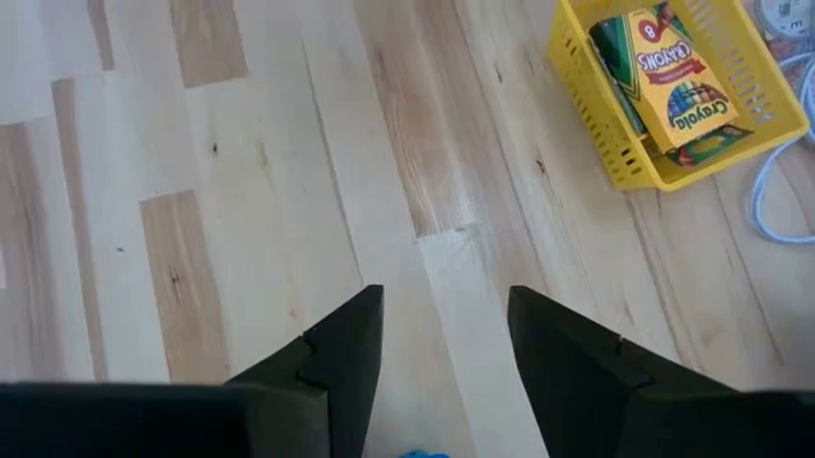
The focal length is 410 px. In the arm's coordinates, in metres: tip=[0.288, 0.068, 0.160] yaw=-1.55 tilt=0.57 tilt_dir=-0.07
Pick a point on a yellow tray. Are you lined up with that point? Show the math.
Yellow tray: at (729, 43)
Going straight down, the gripper lands at: (408, 311)
Offset right in the picture: about 0.217 m
Offset up in the picture: about 0.180 m
Picture right, in the arm's axes = (cos(yaw), sin(yaw)) = (cos(-1.55), sin(-1.55)) = (0.021, -1.000)
Picture up, in the arm's axes = (-sin(yaw), cos(yaw)) = (1.000, 0.021)
Move = offset right * picture right + offset up * picture up = 0.217 * (0.021, -1.000) + 0.180 * (1.000, 0.021) = (0.185, -0.213) m
Target = tip + move = (0.288, 0.068) + (0.185, -0.213) = (0.473, -0.145) m
Distance to move = sqrt(0.185^2 + (-0.213)^2) = 0.282 m
Lined up (within 0.02 m)? 0.282 >= 0.02, so no
